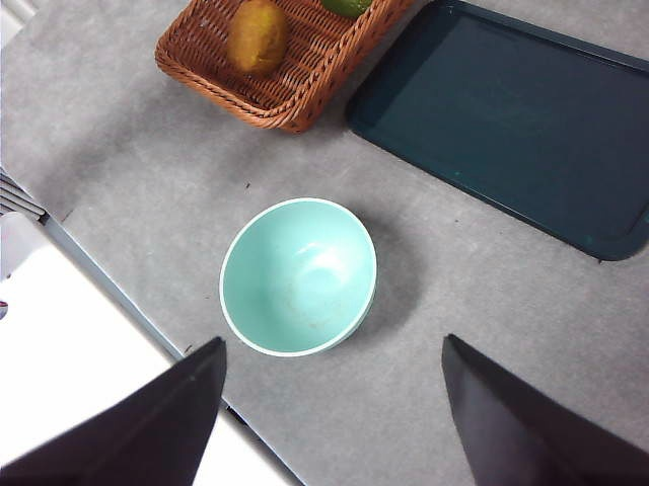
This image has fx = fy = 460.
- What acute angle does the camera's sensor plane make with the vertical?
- 62 deg.
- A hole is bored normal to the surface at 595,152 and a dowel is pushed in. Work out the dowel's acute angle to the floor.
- 89 deg.
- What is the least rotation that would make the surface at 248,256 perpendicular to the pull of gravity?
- 78 deg.
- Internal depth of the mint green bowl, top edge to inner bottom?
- 6 centimeters.
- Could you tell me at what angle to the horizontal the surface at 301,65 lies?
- 1 deg.
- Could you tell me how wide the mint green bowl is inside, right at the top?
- 11 centimeters.
